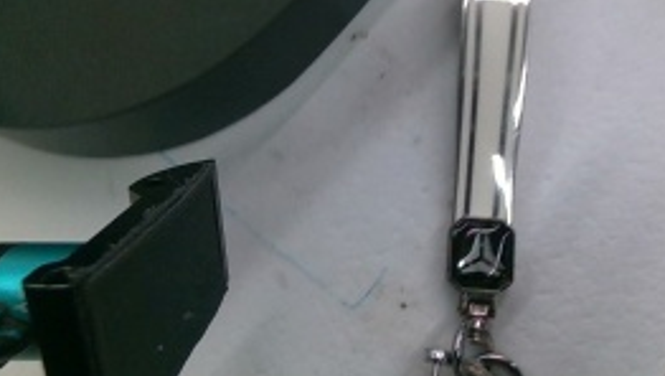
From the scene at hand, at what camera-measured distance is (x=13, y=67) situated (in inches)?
6.82

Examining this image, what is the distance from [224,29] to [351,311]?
0.288 feet

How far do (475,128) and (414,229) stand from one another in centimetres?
3.1

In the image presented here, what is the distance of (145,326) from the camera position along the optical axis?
0.257 feet

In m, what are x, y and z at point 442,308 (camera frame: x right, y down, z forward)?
(0.028, 0.030, 0.138)

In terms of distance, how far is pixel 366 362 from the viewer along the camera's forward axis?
139 millimetres

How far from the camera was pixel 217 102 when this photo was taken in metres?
0.144

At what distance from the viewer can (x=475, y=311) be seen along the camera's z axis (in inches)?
5.22

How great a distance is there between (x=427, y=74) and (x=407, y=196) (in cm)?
3.5

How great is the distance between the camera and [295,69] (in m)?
0.153

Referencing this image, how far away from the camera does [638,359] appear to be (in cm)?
12.7

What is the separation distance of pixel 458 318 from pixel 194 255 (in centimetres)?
7.1

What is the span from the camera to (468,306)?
0.133 meters

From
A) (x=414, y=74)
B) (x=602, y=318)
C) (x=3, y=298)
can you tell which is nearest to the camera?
(x=3, y=298)

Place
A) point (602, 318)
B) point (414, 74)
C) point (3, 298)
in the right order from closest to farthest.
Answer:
point (3, 298), point (602, 318), point (414, 74)

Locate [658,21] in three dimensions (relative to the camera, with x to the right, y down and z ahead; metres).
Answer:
(0.091, -0.046, 0.141)

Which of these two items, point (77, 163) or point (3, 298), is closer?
point (3, 298)

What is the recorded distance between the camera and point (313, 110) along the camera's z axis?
0.507ft

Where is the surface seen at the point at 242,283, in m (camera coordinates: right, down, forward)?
(-0.023, 0.025, 0.149)

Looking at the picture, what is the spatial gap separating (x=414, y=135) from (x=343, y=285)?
0.144 feet

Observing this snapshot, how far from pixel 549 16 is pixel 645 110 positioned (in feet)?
0.122

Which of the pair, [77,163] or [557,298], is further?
[77,163]

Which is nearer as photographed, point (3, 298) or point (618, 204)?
point (3, 298)
